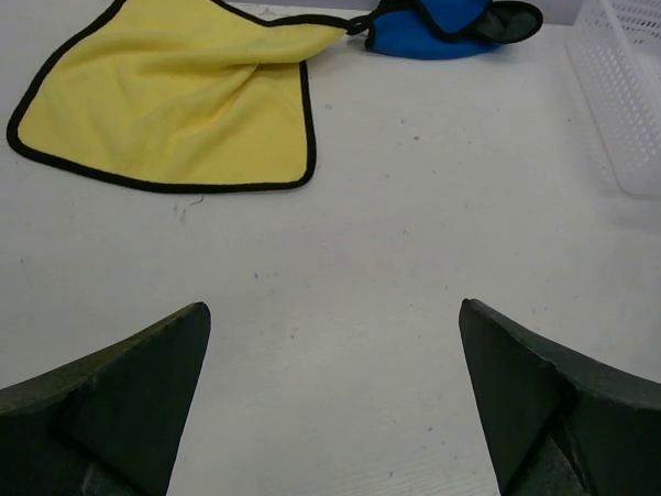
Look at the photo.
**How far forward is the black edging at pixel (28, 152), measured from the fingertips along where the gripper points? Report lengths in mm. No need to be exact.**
Approximately 223mm.

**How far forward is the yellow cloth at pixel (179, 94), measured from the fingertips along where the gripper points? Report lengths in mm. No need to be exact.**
Approximately 315mm.

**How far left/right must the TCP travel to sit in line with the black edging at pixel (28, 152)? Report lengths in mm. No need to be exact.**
Left: 280mm.

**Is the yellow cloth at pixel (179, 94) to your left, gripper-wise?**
Yep.

